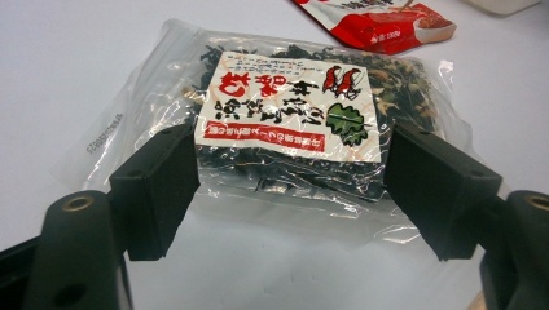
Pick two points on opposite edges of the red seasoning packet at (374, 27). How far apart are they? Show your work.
True size ≈ 15.0 cm
Opposite edges: (324, 27), (455, 27)
Size in pixels = 455 − 324 = 131 px
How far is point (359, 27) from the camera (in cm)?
28.3
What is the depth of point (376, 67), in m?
0.237
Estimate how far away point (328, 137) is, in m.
0.184
